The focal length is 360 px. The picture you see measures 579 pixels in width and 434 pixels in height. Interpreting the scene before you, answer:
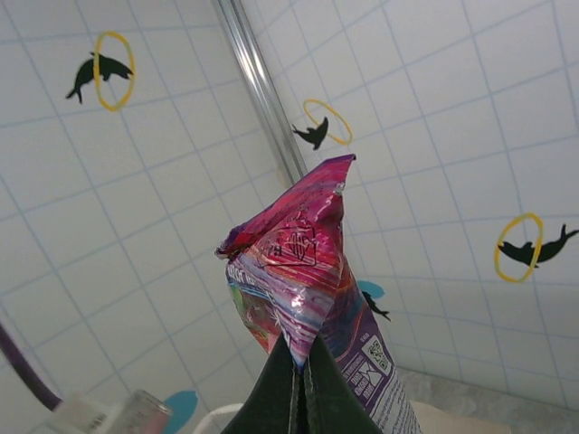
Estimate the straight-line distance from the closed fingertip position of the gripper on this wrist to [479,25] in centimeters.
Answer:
44.1

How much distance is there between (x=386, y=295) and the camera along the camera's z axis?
0.660 m

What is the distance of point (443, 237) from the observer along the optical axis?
1.738 feet

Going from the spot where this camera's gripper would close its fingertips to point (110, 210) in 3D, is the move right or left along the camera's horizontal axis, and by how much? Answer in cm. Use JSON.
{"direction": "left", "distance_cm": 24.5}

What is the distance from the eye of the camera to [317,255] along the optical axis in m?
0.073

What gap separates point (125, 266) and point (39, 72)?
263 millimetres

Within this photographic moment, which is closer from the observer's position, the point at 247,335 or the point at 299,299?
the point at 299,299

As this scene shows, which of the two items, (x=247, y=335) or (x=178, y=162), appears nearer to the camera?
(x=178, y=162)

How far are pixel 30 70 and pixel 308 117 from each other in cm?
39.2

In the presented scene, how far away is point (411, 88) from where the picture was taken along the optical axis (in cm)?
47.2

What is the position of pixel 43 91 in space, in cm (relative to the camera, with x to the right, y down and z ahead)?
(-30.8, -15.6, 43.3)

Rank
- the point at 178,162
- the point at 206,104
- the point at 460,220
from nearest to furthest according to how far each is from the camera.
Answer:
the point at 460,220 → the point at 178,162 → the point at 206,104

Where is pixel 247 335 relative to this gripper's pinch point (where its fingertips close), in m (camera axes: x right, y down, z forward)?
(-0.077, 0.161, 0.490)

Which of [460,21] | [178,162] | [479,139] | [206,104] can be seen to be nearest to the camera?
[460,21]

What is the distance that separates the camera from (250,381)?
1.903 feet

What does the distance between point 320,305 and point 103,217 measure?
46.5 cm

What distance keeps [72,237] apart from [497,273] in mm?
569

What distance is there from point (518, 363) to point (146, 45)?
28.87 inches

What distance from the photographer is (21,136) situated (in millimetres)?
414

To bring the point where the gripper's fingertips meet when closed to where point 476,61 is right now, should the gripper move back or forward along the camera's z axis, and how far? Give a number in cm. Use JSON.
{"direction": "forward", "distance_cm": 31.4}

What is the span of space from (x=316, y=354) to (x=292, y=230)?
0.089 ft

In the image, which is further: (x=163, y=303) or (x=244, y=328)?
(x=244, y=328)

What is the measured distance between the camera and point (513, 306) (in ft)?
1.638

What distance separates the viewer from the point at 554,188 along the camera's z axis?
40.8 centimetres

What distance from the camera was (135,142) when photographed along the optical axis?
0.499 meters

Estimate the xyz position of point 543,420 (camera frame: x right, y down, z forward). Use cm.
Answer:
(34.4, 28.0, 48.2)

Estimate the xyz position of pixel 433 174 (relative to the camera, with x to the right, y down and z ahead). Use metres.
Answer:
(0.200, -0.060, 0.501)
